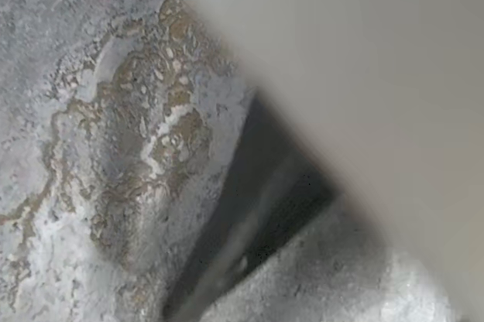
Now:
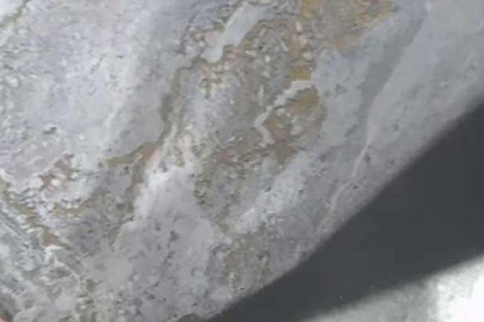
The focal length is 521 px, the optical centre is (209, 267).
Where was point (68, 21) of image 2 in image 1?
out of view
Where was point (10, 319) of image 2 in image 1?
out of view
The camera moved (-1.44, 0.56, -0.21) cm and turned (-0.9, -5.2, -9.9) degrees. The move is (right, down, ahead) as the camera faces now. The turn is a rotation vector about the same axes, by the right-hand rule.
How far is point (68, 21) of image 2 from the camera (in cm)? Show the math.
Match in image 1: out of view, so can't triangulate
Estimated depth ≈ 15.4 cm
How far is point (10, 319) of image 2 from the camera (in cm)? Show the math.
Match in image 1: out of view, so can't triangulate
Estimated depth ≈ 15.3 cm
